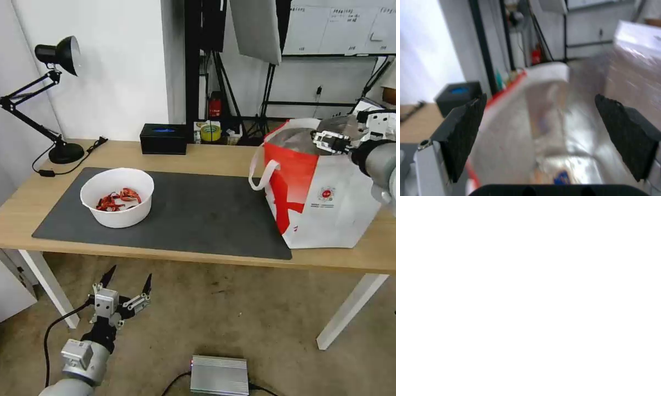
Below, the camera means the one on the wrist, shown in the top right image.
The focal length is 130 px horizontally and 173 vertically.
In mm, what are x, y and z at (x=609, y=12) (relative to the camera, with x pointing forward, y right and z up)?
(2577, 1540, 1251)

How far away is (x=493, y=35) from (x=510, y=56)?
307 millimetres

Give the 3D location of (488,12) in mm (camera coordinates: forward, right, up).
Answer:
(1018, -334, 492)

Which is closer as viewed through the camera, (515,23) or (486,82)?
(486,82)

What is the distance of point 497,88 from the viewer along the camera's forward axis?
943mm

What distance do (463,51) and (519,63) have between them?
46.63 inches

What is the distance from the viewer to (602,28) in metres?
2.712

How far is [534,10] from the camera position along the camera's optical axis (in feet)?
8.964

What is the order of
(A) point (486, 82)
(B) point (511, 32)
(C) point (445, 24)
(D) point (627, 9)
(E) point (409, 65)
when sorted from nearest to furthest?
(C) point (445, 24), (E) point (409, 65), (A) point (486, 82), (B) point (511, 32), (D) point (627, 9)

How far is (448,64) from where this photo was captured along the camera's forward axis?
724 mm

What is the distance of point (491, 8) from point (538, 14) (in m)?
1.907

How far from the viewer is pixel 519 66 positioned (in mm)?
1916

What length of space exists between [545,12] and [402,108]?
101.12 inches

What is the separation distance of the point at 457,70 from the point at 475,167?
660mm

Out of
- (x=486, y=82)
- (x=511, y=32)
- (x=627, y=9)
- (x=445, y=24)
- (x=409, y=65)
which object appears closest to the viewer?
(x=445, y=24)

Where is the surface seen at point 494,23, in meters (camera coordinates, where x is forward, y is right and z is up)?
(1.123, -0.314, 0.471)

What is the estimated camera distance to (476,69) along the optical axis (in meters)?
0.878

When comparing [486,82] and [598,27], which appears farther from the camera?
[598,27]

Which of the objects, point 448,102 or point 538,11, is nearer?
point 448,102

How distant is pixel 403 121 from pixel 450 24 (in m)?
0.510

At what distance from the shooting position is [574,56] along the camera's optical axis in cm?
291.2

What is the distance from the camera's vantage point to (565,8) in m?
1.451

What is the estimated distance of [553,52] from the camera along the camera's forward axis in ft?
10.075
